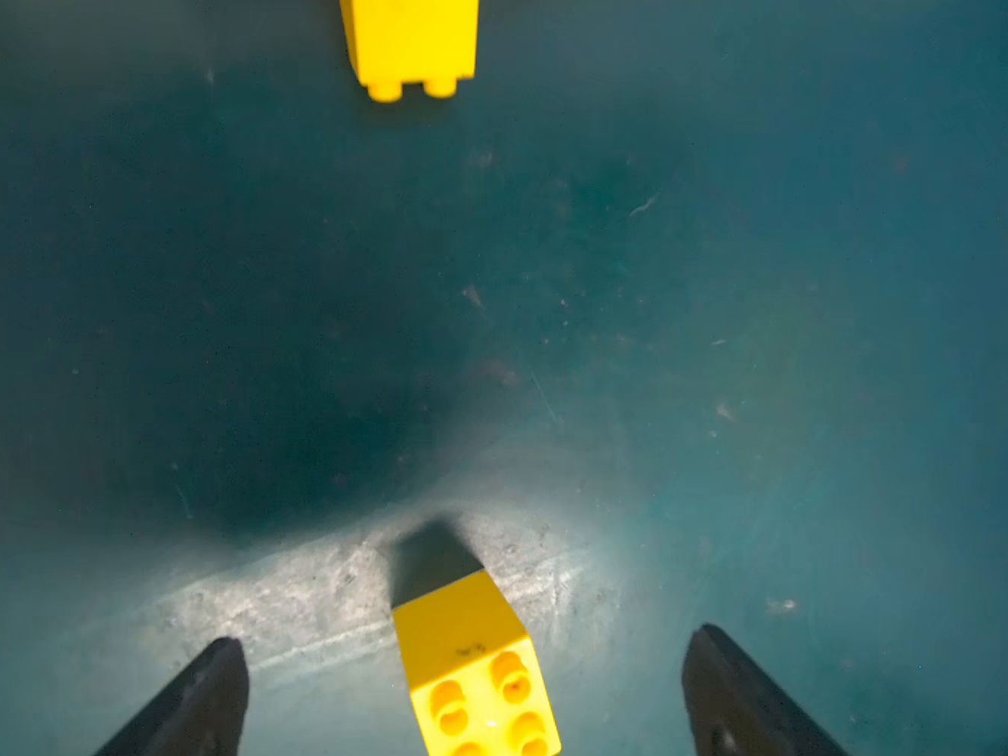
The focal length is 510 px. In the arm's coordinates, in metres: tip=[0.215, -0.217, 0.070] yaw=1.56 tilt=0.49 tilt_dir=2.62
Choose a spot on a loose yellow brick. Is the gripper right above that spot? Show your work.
Loose yellow brick: at (476, 676)
Going straight down, the gripper lands at: (400, 532)
Error right in the image ≈ 0.013 m
Error up in the image ≈ -0.022 m
Image right, in the arm's axes = (cos(yaw), sin(yaw)) = (cos(1.56), sin(1.56)) = (0.011, 1.000)
Image up, in the arm's axes = (-sin(yaw), cos(yaw)) = (-1.000, 0.011)
Move = error right * image right + error up * image up = 0.013 * (0.011, 1.000) + (-0.022) * (-1.000, 0.011) = (0.022, 0.013) m
Goal = tip + move = (0.215, -0.217) + (0.022, 0.013) = (0.237, -0.204) m
Length of the move = sqrt(0.022^2 + 0.013^2) = 0.026 m
Lined up (within 0.02 m)? 0.026 >= 0.02, so no
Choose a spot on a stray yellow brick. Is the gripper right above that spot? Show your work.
Stray yellow brick: at (409, 0)
Going straight down, the gripper lands at: (400, 532)
Error right in the image ≈ 0.000 m
Error up in the image ≈ 0.131 m
Image right, in the arm's axes = (cos(yaw), sin(yaw)) = (cos(1.56), sin(1.56)) = (0.011, 1.000)
Image up, in the arm's axes = (-sin(yaw), cos(yaw)) = (-1.000, 0.011)
Move = error right * image right + error up * image up = 0.000 * (0.011, 1.000) + 0.131 * (-1.000, 0.011) = (-0.131, 0.001) m
Goal = tip + move = (0.215, -0.217) + (-0.131, 0.001) = (0.084, -0.216) m
Length of the move = sqrt((-0.131)^2 + 0.001^2) = 0.131 m
Lined up (within 0.02 m)? 0.131 >= 0.02, so no
